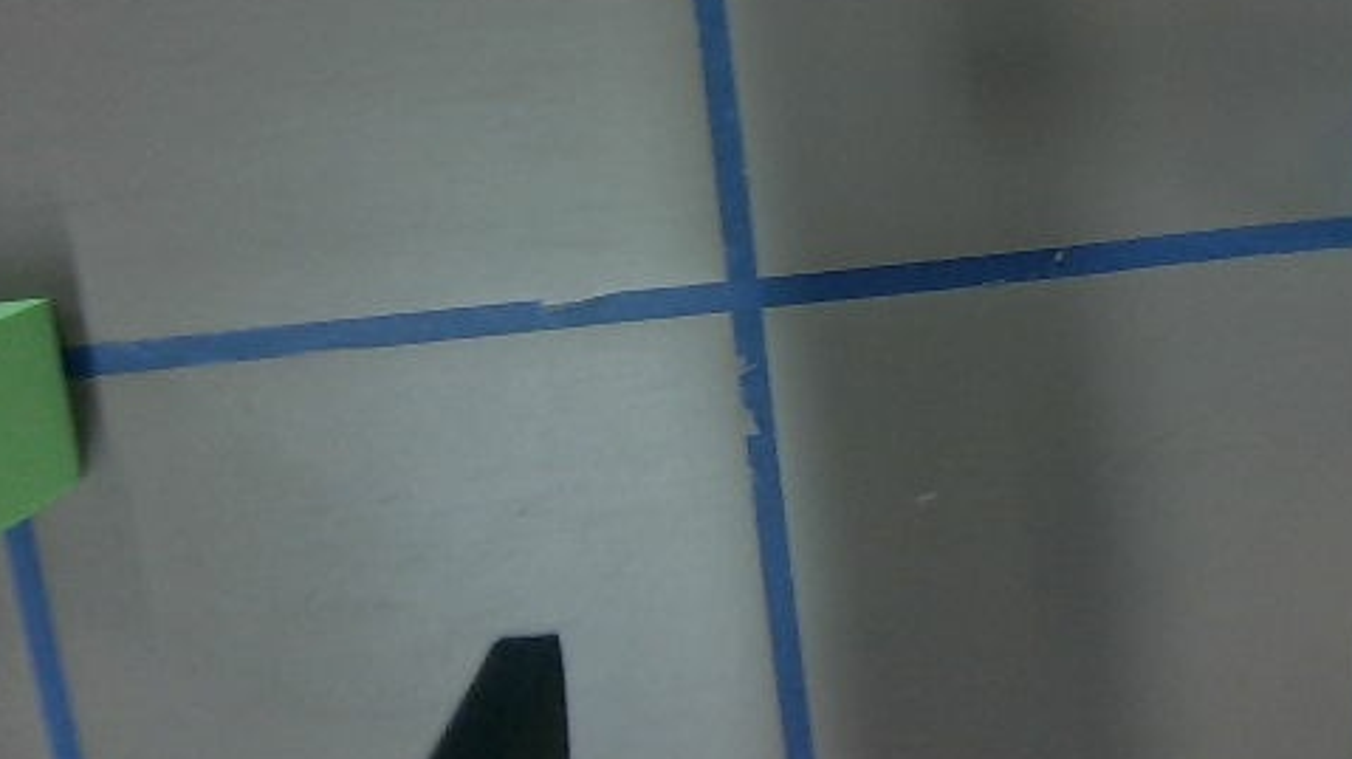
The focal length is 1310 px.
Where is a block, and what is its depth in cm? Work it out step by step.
Position in the image: (9, 430)
Opposite edges: (11, 303), (11, 526)
Size in the image = 526 - 303 = 223 px
Real size ≈ 6.4 cm
Depth = focal length · real size / size in the image = 1310 · 6.4 / 223 = 37.6 cm
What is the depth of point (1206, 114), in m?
0.42
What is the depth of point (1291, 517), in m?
0.44
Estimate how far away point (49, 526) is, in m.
0.42
